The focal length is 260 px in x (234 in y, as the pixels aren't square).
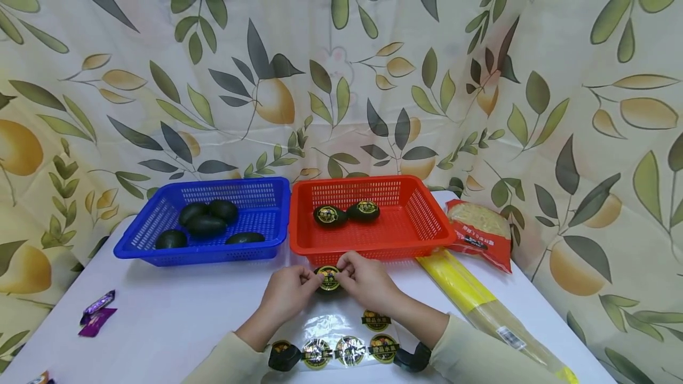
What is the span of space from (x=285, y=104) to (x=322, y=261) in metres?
0.406

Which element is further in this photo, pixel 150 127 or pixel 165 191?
pixel 165 191

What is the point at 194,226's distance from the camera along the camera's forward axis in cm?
64.9

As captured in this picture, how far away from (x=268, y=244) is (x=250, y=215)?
24.5 centimetres

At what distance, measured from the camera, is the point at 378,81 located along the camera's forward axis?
22.10 inches

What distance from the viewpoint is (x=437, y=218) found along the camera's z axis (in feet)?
1.889

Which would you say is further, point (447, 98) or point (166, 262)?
point (447, 98)

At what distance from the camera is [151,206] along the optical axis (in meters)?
0.630

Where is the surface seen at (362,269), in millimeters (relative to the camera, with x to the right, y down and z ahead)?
(54, 143, 429)

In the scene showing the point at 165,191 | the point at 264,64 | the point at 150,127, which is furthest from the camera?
the point at 165,191

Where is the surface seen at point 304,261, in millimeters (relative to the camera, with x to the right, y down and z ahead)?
(-61, 183, 605)

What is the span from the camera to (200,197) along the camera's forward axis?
0.724m

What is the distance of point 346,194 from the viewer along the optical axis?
841 mm

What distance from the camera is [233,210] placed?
0.697 meters

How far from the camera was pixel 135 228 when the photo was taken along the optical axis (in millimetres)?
573

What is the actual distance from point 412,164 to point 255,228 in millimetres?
484

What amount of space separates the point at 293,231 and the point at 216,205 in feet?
0.912

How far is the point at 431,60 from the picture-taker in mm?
565

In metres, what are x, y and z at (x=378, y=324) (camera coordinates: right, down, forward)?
(0.089, 0.276, 0.481)

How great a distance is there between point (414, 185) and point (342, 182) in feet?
0.646

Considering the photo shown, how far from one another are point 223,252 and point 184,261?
0.101 meters

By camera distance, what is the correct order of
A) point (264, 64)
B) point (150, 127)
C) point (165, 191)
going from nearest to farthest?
point (264, 64) < point (150, 127) < point (165, 191)

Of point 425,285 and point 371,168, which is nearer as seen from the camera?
point 425,285
